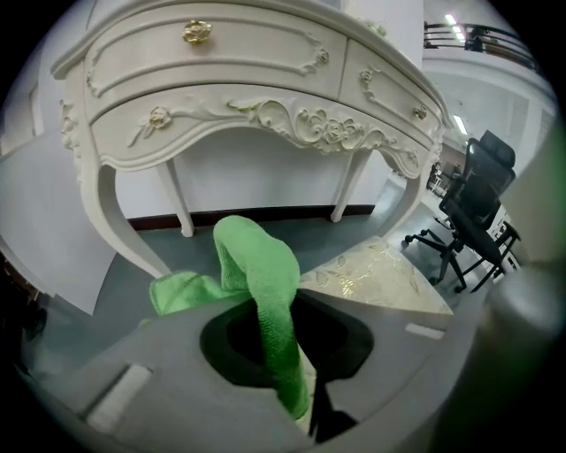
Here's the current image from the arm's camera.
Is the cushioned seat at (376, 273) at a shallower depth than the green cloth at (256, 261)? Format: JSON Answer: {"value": false}
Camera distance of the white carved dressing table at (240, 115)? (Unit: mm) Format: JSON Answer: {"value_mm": 144}
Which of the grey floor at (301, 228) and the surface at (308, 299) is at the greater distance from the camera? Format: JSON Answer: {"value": "grey floor at (301, 228)"}
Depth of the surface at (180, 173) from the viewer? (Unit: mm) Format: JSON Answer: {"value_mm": 542}
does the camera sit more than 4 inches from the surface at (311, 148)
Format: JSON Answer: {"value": true}
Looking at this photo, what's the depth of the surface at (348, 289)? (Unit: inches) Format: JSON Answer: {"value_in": 5}
